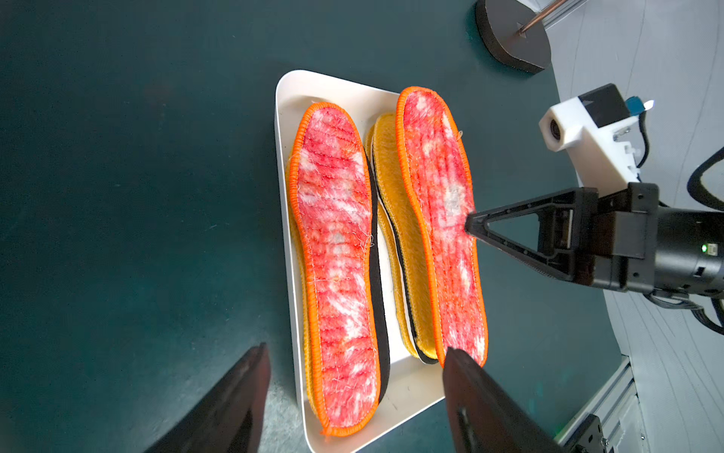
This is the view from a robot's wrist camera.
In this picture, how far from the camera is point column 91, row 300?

Approximately 15.0 centimetres.

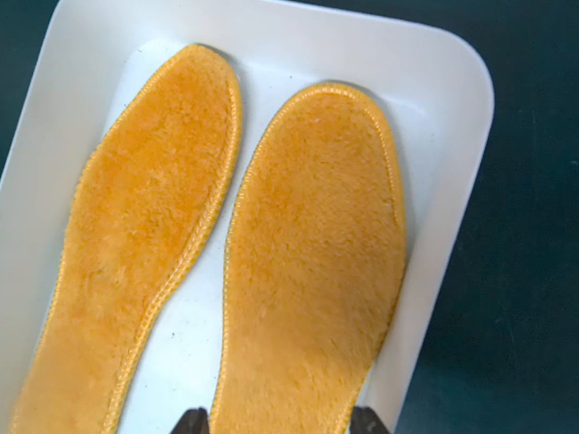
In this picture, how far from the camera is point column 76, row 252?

Approximately 18.6 centimetres.

